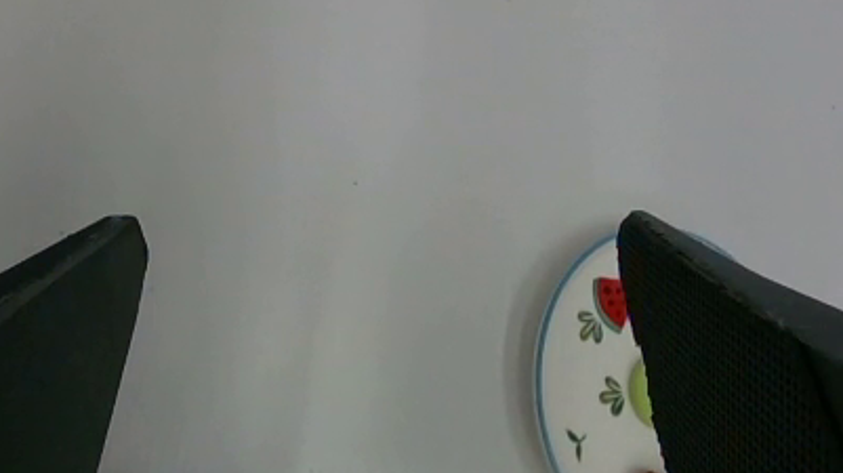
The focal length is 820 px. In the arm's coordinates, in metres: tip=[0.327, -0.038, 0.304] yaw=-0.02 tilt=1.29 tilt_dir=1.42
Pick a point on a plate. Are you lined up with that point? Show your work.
Plate: pixel (598, 438)
Spot straight below the gripper: (140, 378)
Offset right in the picture ≈ 0.259 m
Offset up in the picture ≈ -0.023 m
Picture right, in the arm's axes = (cos(yaw), sin(yaw)) = (cos(-0.02), sin(-0.02)) = (1.000, -0.020)
Picture up, in the arm's axes = (-sin(yaw), cos(yaw)) = (0.020, 1.000)
Move = offset right · picture right + offset up · picture up = 0.259 · (1.000, -0.020) + (-0.023) · (0.020, 1.000) = (0.259, -0.028) m
Target = tip + move = (0.327, -0.038) + (0.259, -0.028) = (0.586, -0.066) m
Length of the move = √(0.259² + (-0.028)²) = 0.261 m
Lined up (within 0.02 m)? 0.261 ≥ 0.02, so no
